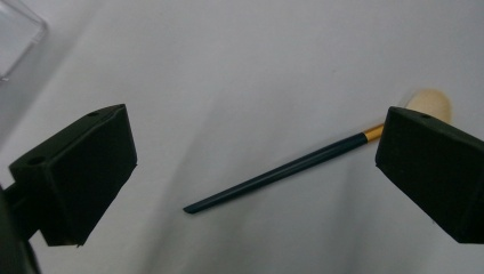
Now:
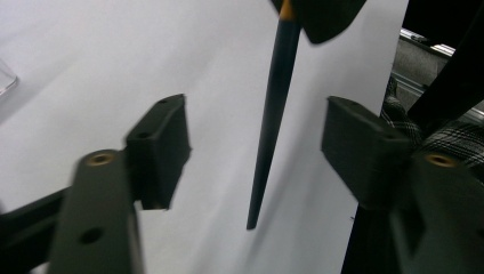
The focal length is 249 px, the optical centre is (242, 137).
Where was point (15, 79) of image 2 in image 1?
[42, 24]
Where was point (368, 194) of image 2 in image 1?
on the gripper
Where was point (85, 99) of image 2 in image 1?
[133, 51]
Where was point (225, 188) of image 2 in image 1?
[326, 177]
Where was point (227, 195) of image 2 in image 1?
[329, 187]
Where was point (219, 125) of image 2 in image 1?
[315, 84]
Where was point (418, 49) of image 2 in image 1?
out of view
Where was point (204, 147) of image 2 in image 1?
[296, 119]
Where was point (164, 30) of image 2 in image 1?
out of view
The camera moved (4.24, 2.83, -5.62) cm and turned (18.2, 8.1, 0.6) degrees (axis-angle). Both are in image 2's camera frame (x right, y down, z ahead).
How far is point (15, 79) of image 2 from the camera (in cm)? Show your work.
Same point in image 1: (42, 24)
Lens distortion: small
With the camera's turn undone = (42, 24) rotated by (-18.2, -8.1, -0.6) degrees = (-1, 104)
Disparity in y = 104 - 79 = 25 px
Pixels from centre = 104 - 137 = -33 px
Depth = (focal length * move down - pixels from centre * move ahead) / disparity = (249 * 2.83 - (-33) * (-5.62)) / 25 = (704.67 - 185.46) / 25 = 519.21 / 25 = 20.8 cm
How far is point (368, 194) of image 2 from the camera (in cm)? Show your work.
Same point in image 1: it moves with the camera, so can't triangulate
Depth by eye ≈ 8.4 cm
